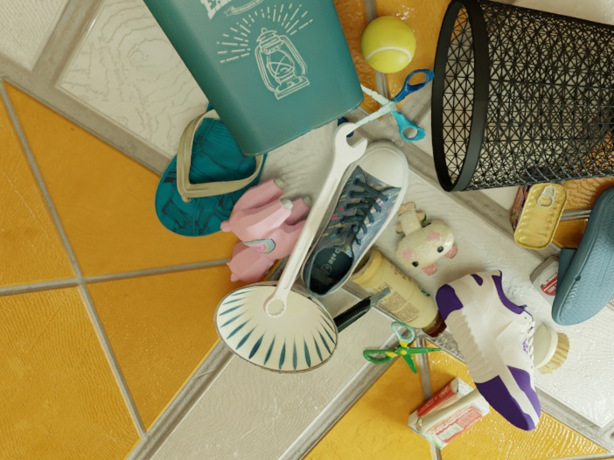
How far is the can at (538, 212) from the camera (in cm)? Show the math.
Edge pixels: (539, 183), (539, 249)
Physical span parallel to the image plane ~ 9.0 cm
Span in the image = 249 - 183 = 66 px
Focal length ~ 800 px
Depth = focal length * physical span / span in the image = 800 * 9.0 / 66 = 109.1 cm
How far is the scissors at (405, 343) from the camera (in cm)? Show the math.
Edge pixels: (372, 363), (411, 326)
Physical span parallel to the image plane ~ 8.1 cm
Span in the image = sqrt((411 - 372)**2 + (363 - 326)**2) = 54 px
Depth = focal length * physical span / span in the image = 800 * 8.1 / 54 = 120.0 cm
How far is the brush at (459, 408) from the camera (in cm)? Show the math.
Edge pixels: (421, 434), (565, 335)
Physical span parallel to the image plane ~ 26.7 cm
Span in the image = sqrt((565 - 421)**2 + (434 - 335)**2) = 175 px
Depth = focal length * physical span / span in the image = 800 * 26.7 / 175 = 122.1 cm
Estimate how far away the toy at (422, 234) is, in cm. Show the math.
Edge pixels: (413, 201), (413, 269)
Physical span parallel to the image plane ~ 9.4 cm
Span in the image = 269 - 201 = 68 px
Depth = focal length * physical span / span in the image = 800 * 9.4 / 68 = 110.6 cm
